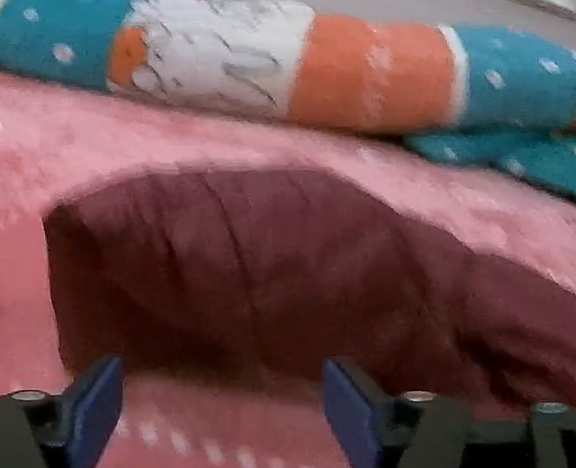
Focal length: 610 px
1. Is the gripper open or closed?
Open
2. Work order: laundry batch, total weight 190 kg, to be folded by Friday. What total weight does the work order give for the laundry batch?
The work order gives a total weight of 190 kg.
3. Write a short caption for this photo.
A gripper reaches toward a crumpled maroon cloth item lying on a pink patterned cover.
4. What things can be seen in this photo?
A dark maroon piece of fabric, a pink patterned bedspread, a rolled or folded teal, orange and white patterned fabric, and dark gripper fingers.
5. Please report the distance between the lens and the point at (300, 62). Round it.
It's roughly 80 cm from the lens.
